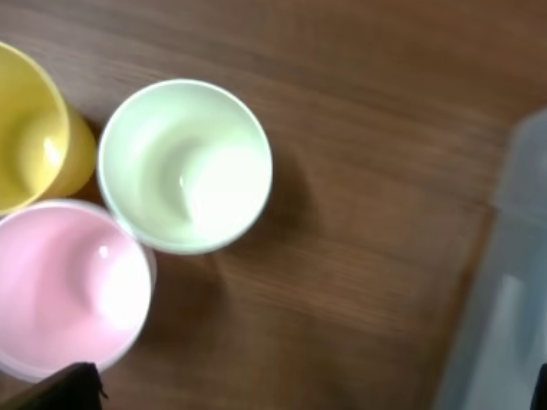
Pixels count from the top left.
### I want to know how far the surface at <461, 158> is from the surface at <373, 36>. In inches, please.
About 4.0in

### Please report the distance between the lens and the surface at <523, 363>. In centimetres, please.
About 30.9cm

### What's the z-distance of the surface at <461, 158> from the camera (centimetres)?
About 31.3cm

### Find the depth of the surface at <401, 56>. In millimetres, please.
About 312mm

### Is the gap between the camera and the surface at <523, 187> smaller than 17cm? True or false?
False

